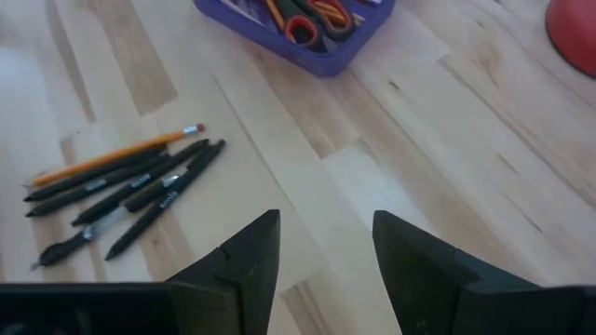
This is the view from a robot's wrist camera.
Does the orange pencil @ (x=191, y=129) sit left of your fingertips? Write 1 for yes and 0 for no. 1
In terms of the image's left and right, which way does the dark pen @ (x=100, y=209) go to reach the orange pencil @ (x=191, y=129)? right
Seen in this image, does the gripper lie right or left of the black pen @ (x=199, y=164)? right
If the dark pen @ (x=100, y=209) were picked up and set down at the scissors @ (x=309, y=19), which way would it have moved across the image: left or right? right
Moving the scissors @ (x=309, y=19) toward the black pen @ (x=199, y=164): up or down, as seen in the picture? down
